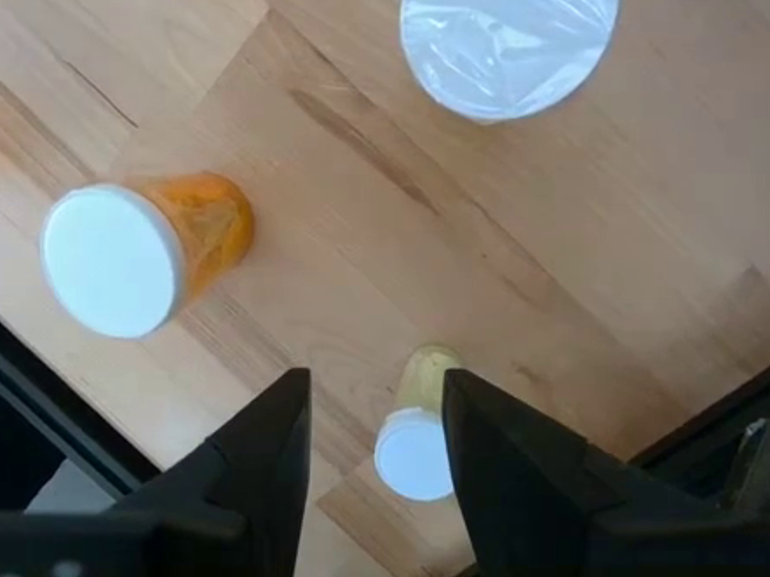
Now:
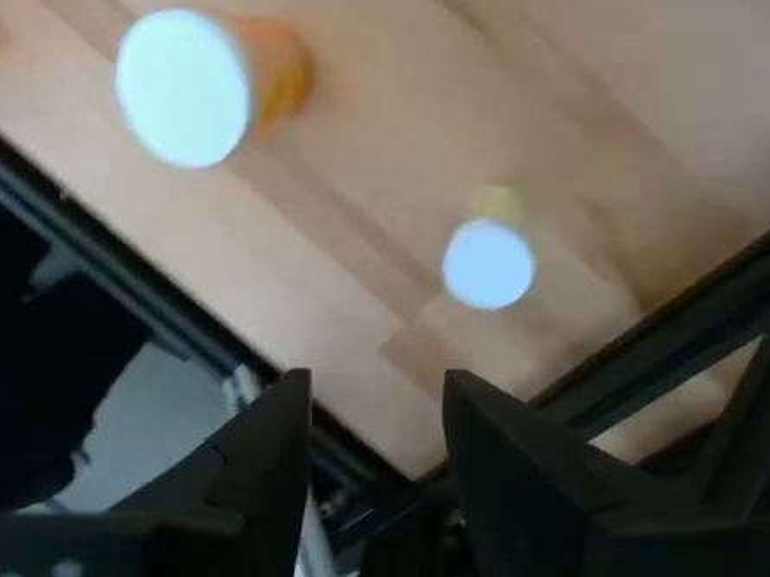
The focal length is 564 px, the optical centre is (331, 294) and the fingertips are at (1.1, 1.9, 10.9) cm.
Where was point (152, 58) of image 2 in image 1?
[79, 231]
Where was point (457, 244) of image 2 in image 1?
[387, 434]
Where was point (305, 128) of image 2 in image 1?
[245, 276]
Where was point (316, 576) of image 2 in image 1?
out of view
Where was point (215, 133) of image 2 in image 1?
[140, 308]
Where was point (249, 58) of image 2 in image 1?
[180, 237]
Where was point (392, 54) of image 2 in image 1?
[334, 215]
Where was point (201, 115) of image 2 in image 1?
[126, 293]
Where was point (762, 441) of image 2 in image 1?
out of view
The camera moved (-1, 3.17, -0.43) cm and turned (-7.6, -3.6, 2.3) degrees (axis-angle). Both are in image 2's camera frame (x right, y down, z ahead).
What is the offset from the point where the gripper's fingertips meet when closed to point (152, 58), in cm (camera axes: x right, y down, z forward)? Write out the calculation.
In image 1: (79, 231)
Lens distortion: small
Corrected for the turn = (79, 231) rotated by (7.6, 3.6, -2.3) degrees = (112, 166)
Disparity in y = 166 − 58 = 108 px
Pixels from centre = 166 − 294 = -128 px
Depth = (focal length × move down − pixels from centre × move ahead) / disparity = (564 × 3.17 − (-128) × (-0.43)) / 108 = (1787.88 − 55.04) / 108 = 1732.84 / 108 = 16.0 cm
Right of the camera = (x − centre x) × depth / focal length = (152 − 331) × 16.0 / 564 = -5.1 cm
Down from the camera = (y − centre y) × depth / focal length = (58 − 294) × 16.0 / 564 = -6.7 cm
Offset = (right, down, depth) − fingertips = (-5.1, -6.7, 16.0) − (1.1, 1.9, 10.9) = (-6.2, -8.6, 5.1) cm
Would closing now pinch that exact spot? no
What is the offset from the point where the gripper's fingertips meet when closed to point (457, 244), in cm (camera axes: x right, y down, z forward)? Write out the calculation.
In image 1: (387, 434)
Lens distortion: small
Corrected for the turn = (387, 434) rotated by (7.6, 3.6, -2.3) degrees = (425, 354)
Disparity in y = 354 − 244 = 110 px
Pixels from centre = 354 − 294 = 60 px
Depth = (focal length × move down − pixels from centre × move ahead) / disparity = (564 × 3.17 − 60 × (-0.43)) / 110 = (1787.88 − (-25.8)) / 110 = 1813.68 / 110 = 16.5 cm
Right of the camera = (x − centre x) × depth / focal length = (457 − 331) × 16.5 / 564 = 3.7 cm
Down from the camera = (y − centre y) × depth / focal length = (244 − 294) × 16.5 / 564 = -1.5 cm
Offset = (right, down, depth) − fingertips = (3.7, -1.5, 16.5) − (1.1, 1.9, 10.9) = (2.6, -3.4, 5.6) cm
Would closing now pinch that exact spot? no
